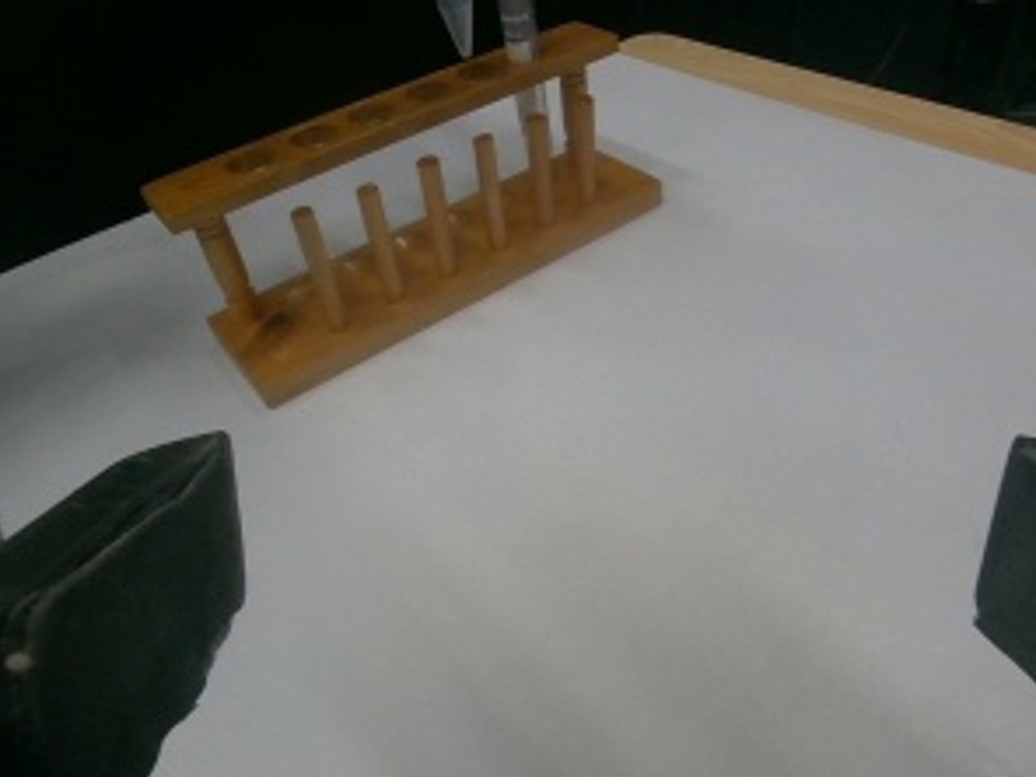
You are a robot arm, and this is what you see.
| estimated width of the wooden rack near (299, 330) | 0.103 m. |
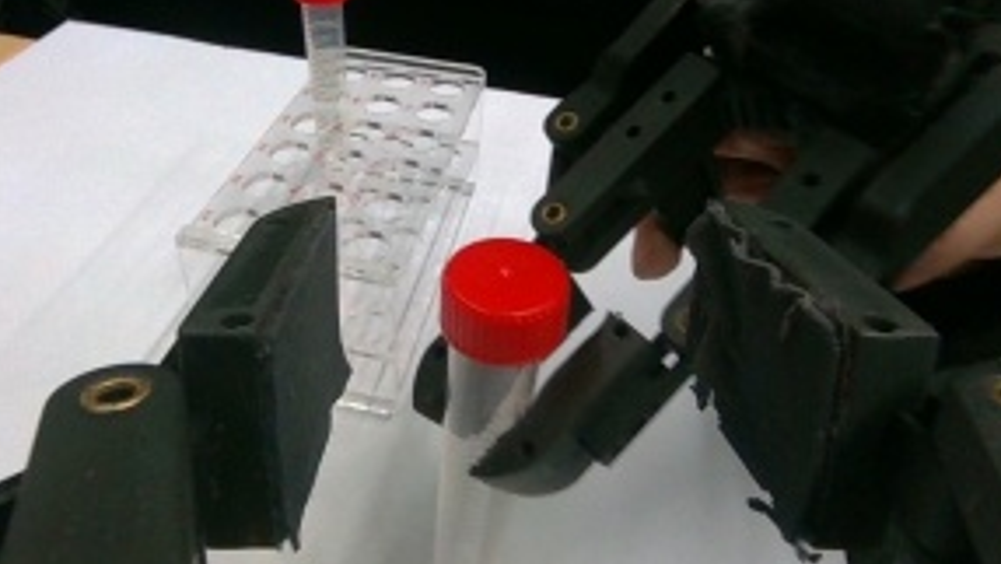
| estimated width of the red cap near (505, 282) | 0.020 m. |
